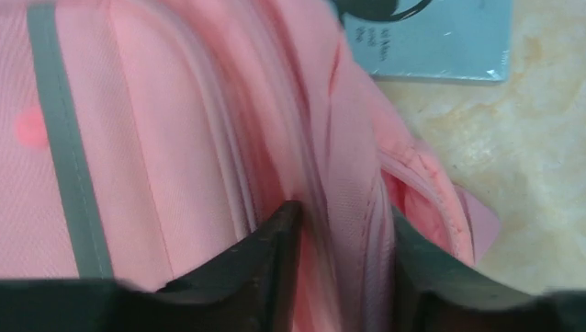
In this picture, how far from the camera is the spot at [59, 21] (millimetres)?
about 157 millimetres

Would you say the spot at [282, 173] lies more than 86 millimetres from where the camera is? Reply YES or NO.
YES

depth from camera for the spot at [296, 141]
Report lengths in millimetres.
about 143 millimetres

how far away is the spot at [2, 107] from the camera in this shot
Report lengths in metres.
about 0.162 metres

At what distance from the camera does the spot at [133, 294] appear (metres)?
about 0.042 metres

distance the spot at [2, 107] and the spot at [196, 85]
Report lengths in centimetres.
about 7.7 centimetres

